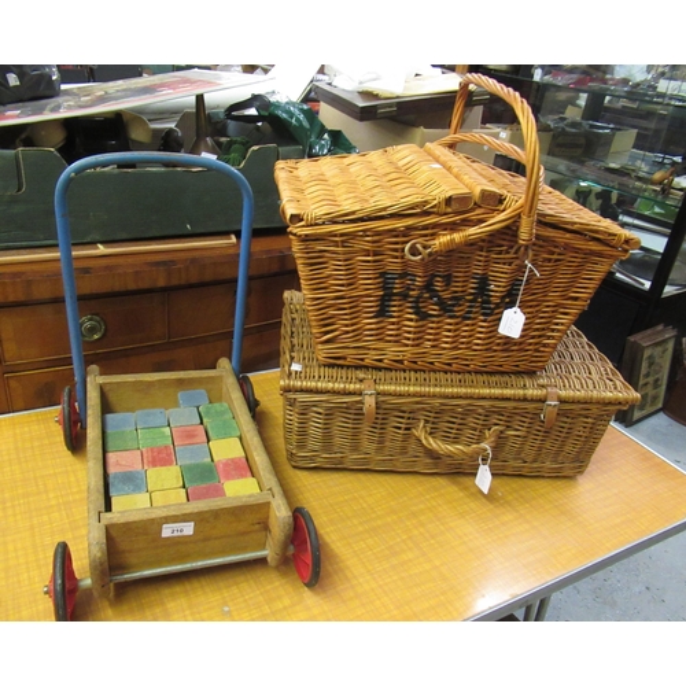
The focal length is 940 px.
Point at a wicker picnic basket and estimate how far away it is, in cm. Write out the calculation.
Pixel: (442, 253)
Edge pixels: (291, 242), (637, 247)
Apparent span = √((637 - 291)² + (247 - 242)²) = 346 px
Real span ≈ 45.6 cm
Depth = focal length × real span / apparent span = 940 × 45.6 / 346 = 123.9 cm
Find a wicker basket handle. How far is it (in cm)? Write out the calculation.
Pixel: (517, 154)
Edge pixels: (479, 239), (511, 88)
Apparent span = √((511 - 479)² + (239 - 88)²) = 154 px
Real span ≈ 19.3 cm
Depth = focal length × real span / apparent span = 940 × 19.3 / 154 = 117.8 cm
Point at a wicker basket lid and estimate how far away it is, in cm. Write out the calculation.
Pixel: (557, 373)
Edge pixels: (283, 360), (640, 395)
Apparent span = √((640 - 283)² + (395 - 360)²) = 359 px
Real span ≈ 50.1 cm
Depth = focal length × real span / apparent span = 940 × 50.1 / 359 = 131.2 cm
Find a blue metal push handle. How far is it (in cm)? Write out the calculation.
Pixel: (69, 257)
Edge pixels: (72, 361), (211, 158)
Apparent span = √((211 - 72)² + (361 - 158)²) = 246 px
Real span ≈ 31.7 cm
Depth = focal length × real span / apparent span = 940 × 31.7 / 246 = 121.1 cm
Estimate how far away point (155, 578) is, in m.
1.175
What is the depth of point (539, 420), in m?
1.330
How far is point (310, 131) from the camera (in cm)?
161.9
